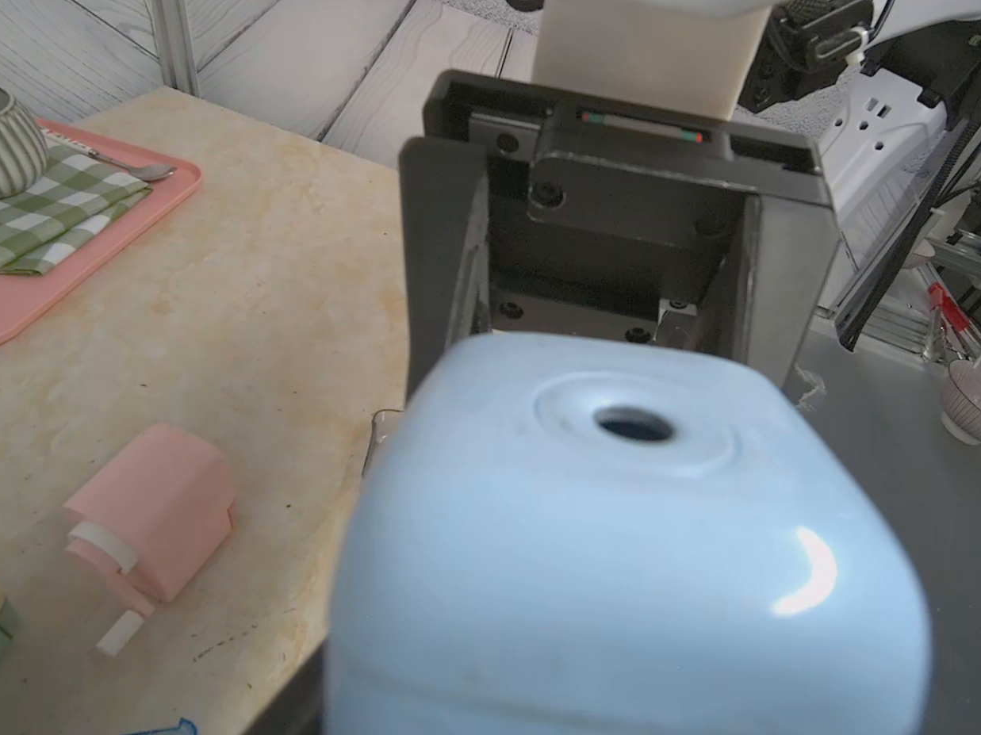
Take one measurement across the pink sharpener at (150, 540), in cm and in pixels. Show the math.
Actual size ≈ 8.1 cm
Edge pixels: (91, 478), (189, 580)
Size in the image = √((189 - 91)² + (580 - 478)²) = 141 px
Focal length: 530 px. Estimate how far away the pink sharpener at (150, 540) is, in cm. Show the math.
Depth = focal length × actual size / size in the image = 530 × 8.1 / 141 = 30.4 cm
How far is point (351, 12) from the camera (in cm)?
67.2
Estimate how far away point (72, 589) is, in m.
0.31
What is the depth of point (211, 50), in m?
0.72
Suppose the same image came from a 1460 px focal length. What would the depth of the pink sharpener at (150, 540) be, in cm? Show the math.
Depth = focal length × actual size / size in the image = 1460 × 8.1 / 141 = 83.9 cm
